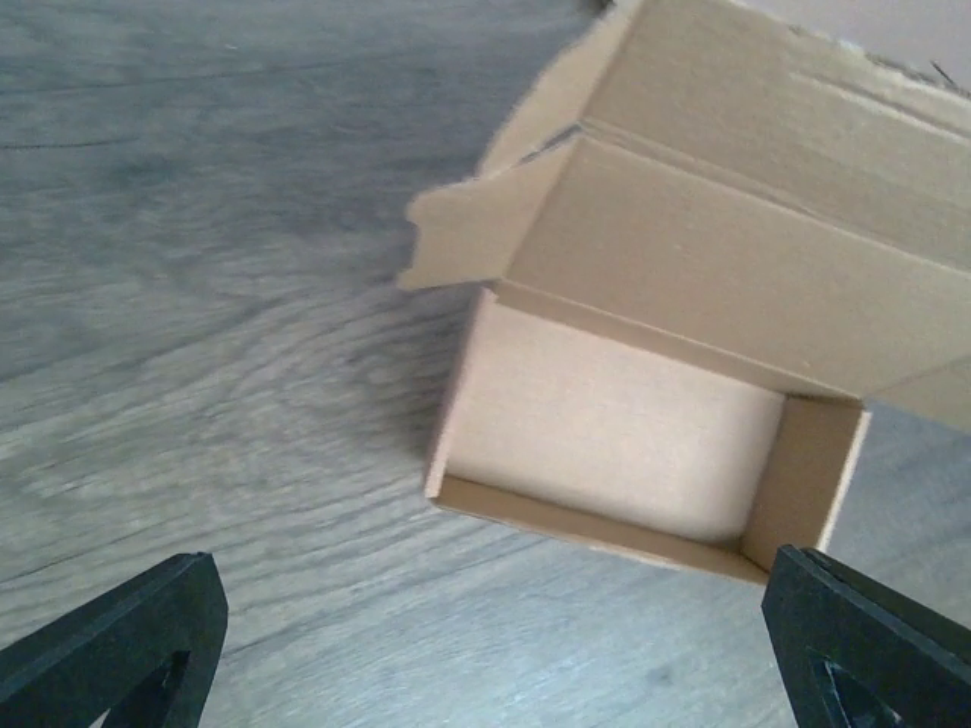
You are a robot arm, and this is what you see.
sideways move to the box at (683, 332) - Right: 84 millimeters.
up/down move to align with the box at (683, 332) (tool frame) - Down: 25 millimeters.
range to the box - 264 millimeters.
